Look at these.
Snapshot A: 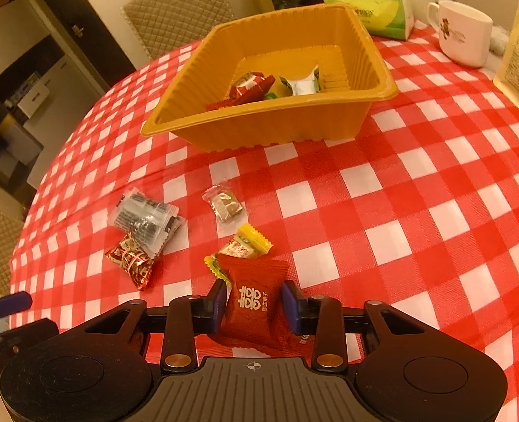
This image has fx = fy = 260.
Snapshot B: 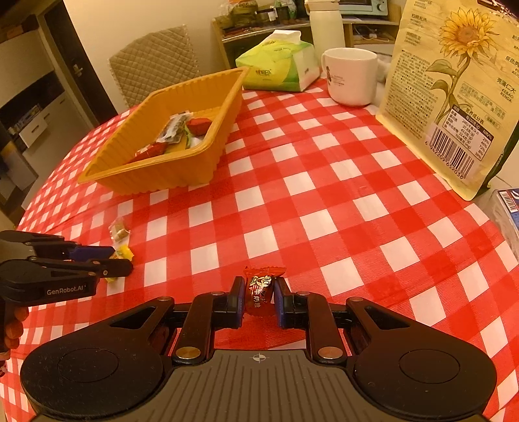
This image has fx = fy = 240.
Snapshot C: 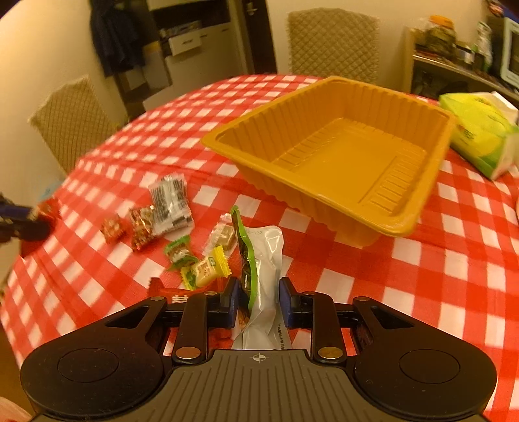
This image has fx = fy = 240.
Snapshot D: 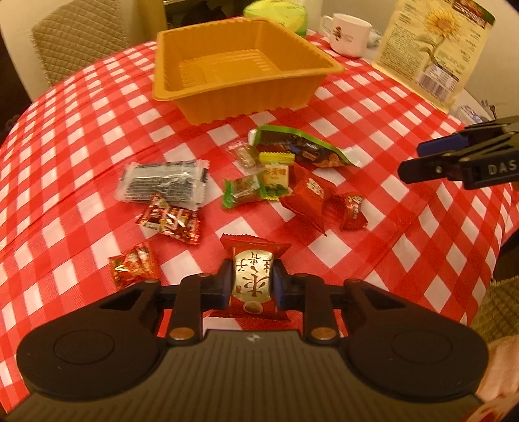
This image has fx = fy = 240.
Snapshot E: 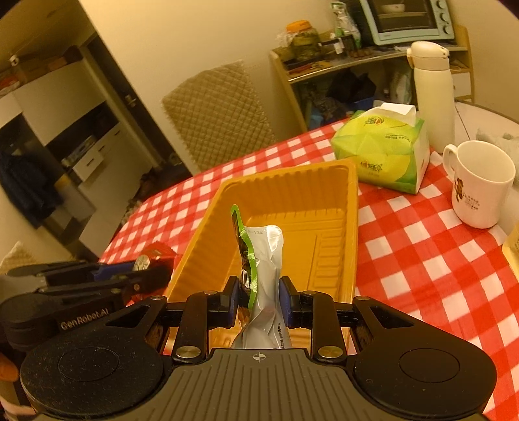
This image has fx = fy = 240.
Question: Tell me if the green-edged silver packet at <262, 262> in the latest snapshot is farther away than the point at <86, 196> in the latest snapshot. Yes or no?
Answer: no

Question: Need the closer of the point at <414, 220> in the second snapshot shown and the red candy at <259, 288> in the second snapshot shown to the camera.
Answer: the red candy at <259, 288> in the second snapshot shown

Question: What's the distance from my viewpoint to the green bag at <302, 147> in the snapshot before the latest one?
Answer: roughly 22.5 centimetres

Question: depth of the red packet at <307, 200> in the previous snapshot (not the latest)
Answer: roughly 18.9 centimetres

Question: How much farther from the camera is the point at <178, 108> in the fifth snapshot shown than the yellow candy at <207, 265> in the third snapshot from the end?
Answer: 80.5 centimetres

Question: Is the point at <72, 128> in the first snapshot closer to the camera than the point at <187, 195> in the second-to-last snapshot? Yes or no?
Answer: no

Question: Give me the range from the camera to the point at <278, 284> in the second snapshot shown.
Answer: roughly 12.4 centimetres

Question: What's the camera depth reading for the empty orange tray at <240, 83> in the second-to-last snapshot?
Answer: roughly 21.7 centimetres

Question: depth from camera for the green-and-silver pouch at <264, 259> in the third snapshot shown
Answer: roughly 13.3 centimetres

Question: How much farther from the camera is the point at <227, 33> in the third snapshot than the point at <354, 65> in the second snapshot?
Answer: 201.9 centimetres

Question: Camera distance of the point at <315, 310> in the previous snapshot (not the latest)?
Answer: roughly 7.3 centimetres

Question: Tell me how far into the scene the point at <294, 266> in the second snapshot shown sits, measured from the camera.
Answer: roughly 19.9 centimetres

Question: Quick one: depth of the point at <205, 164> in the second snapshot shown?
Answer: roughly 25.7 centimetres

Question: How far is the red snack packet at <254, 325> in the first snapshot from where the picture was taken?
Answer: roughly 11.0 centimetres

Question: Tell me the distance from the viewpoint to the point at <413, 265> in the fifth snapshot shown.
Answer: roughly 23.3 centimetres

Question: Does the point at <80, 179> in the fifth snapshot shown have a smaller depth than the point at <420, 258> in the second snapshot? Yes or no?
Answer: no

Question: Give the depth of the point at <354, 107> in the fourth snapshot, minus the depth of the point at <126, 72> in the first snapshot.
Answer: -218.9 centimetres

